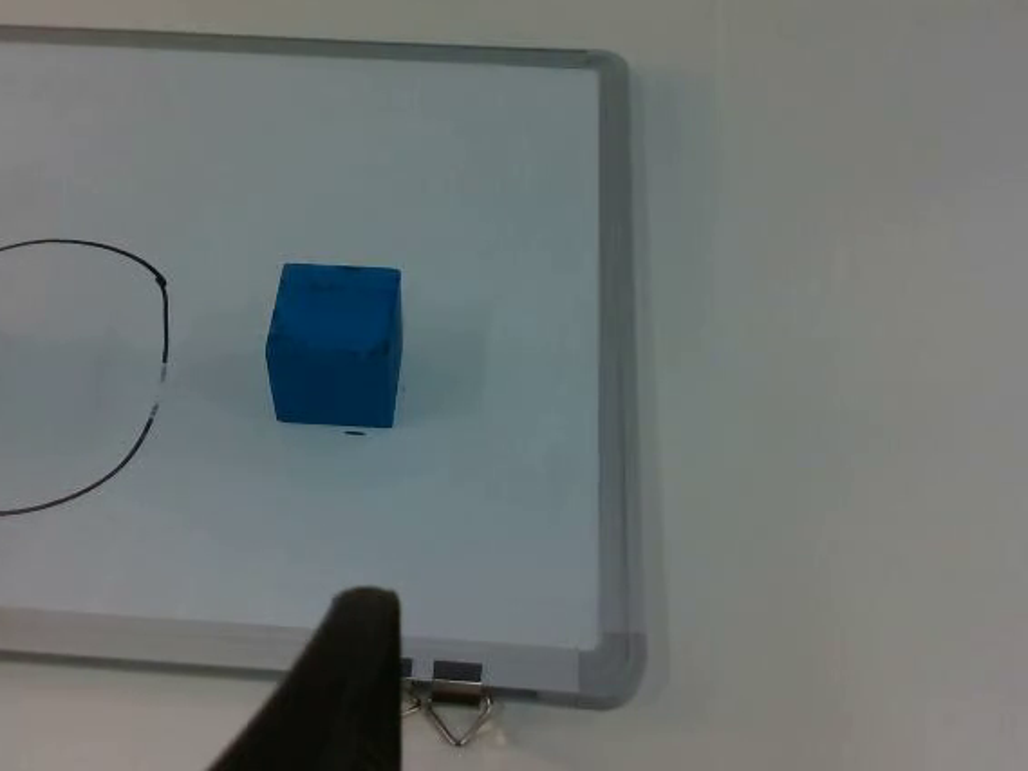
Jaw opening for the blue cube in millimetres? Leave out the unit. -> 54
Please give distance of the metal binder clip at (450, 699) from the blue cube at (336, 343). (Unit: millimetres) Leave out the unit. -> 141
